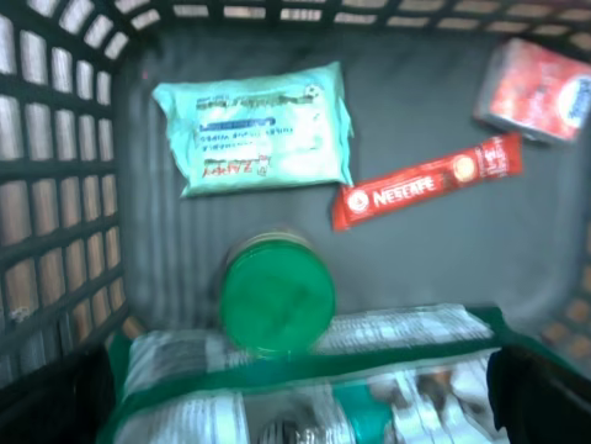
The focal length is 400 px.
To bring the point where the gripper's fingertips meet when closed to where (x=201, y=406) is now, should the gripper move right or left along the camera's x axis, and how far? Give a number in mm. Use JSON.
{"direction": "left", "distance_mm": 49}

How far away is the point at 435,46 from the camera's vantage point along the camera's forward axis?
0.944 ft

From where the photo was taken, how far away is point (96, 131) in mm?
244

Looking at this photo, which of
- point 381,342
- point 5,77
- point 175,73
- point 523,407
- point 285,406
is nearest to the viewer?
point 523,407

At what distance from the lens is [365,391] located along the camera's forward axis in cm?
21.0

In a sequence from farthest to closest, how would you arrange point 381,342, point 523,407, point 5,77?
1. point 381,342
2. point 5,77
3. point 523,407

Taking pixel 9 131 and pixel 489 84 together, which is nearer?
pixel 9 131

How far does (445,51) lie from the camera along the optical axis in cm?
29.0

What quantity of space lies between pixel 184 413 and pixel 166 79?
0.210 meters

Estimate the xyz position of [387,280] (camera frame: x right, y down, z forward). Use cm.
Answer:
(7.2, 4.6, 31.0)

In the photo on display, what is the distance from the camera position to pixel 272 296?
0.732 feet

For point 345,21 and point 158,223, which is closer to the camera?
point 345,21

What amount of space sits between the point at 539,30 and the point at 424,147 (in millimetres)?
108

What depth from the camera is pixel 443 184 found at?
0.963 ft

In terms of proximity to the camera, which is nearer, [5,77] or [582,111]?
[5,77]

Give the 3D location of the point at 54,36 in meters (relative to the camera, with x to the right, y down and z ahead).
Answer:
(-0.117, -0.090, 0.195)

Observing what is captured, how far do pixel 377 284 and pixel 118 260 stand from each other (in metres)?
0.188

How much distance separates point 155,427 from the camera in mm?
191

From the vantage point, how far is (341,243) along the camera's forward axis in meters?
0.303

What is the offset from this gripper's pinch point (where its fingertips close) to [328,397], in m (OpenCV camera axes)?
(0.015, 0.057, 0.112)

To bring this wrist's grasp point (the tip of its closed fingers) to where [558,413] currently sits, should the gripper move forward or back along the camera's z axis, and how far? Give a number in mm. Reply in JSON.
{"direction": "back", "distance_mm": 23}

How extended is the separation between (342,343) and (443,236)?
0.121m

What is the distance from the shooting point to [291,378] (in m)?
0.218

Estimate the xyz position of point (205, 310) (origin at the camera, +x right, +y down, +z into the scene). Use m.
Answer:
(-0.067, 0.065, 0.298)

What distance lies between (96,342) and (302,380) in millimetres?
123

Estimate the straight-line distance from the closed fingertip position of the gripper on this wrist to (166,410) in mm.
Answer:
137

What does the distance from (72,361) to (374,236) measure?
24.6 centimetres
